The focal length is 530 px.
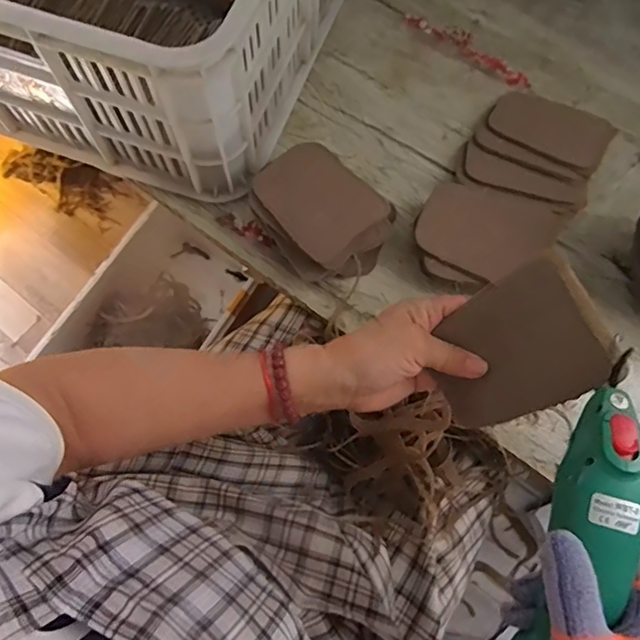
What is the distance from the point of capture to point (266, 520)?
16.19 inches

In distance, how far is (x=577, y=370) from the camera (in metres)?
0.329

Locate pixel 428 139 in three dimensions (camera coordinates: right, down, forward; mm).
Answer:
(122, -203, 595)

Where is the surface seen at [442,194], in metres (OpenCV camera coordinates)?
(0.121, -0.124, 0.523)

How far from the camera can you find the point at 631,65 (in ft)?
2.073

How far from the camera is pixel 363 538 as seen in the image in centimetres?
44.9

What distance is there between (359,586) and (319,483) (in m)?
0.156

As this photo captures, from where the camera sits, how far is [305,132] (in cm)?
59.8

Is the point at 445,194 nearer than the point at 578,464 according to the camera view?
No

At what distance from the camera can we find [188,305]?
104.5 centimetres

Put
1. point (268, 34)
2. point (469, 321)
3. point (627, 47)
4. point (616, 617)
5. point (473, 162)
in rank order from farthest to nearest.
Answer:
point (627, 47), point (473, 162), point (268, 34), point (469, 321), point (616, 617)

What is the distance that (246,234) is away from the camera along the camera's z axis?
21.73 inches

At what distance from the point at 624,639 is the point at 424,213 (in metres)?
0.369

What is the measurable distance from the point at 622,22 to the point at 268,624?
76.7 centimetres

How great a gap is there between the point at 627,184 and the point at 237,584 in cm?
55.8

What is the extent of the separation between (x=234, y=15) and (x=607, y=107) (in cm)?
45.6

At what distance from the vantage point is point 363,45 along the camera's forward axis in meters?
0.643

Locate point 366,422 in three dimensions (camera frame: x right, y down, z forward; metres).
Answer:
(0.044, 0.095, 0.493)

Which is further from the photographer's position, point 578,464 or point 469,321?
point 469,321

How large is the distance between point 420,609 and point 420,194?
398 millimetres

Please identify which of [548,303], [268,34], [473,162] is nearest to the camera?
[548,303]

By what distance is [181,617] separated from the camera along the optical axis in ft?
0.739

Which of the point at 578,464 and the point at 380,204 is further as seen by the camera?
the point at 380,204
